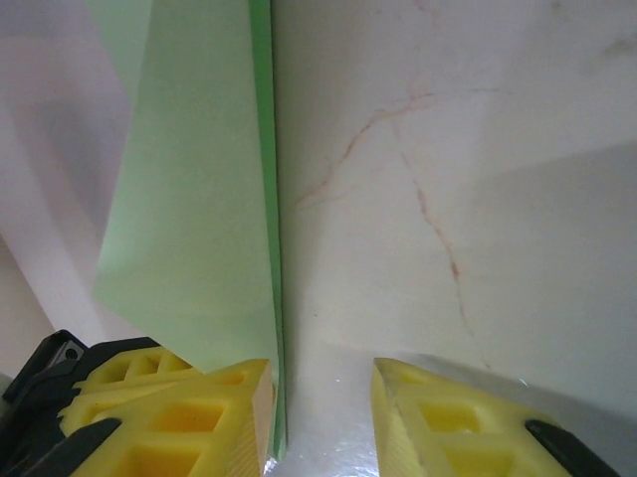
[request] Looking at this photo, what's the depth of the spot at (x=153, y=326)?
1. 0.274 m
2. 0.139 m
[reply] 2.
[request] Looking at this photo, what's the depth of the spot at (x=400, y=368)?
1. 0.084 m
2. 0.057 m
[reply] 1.
[request] Looking at this photo, what's the depth of the spot at (x=560, y=354)?
1. 0.072 m
2. 0.024 m
3. 0.042 m
4. 0.126 m
[reply] 1.
[request] Looking at this photo, what's the depth of the spot at (x=611, y=410)?
1. 0.174 m
2. 0.045 m
3. 0.111 m
4. 0.070 m
[reply] 4.
[request] Looking at this photo, what's the depth of the spot at (x=335, y=385)?
1. 0.128 m
2. 0.076 m
[reply] 1.
